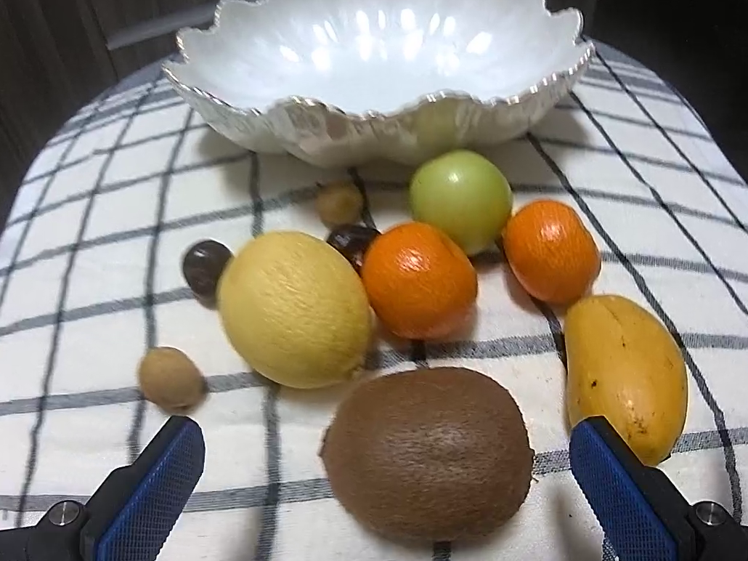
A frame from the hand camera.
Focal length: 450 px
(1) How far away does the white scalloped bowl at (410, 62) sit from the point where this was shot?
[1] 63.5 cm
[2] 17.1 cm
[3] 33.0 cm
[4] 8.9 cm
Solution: [3] 33.0 cm
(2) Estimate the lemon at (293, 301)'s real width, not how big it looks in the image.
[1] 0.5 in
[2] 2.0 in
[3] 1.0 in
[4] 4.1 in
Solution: [2] 2.0 in
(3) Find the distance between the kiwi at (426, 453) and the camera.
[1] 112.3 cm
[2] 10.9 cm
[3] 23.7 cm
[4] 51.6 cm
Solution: [2] 10.9 cm
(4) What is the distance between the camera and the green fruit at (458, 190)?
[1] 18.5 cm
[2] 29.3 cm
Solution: [1] 18.5 cm
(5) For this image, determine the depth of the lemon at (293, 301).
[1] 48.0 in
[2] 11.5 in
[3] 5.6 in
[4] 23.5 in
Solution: [3] 5.6 in
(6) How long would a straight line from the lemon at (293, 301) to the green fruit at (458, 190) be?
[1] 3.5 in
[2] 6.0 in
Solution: [1] 3.5 in
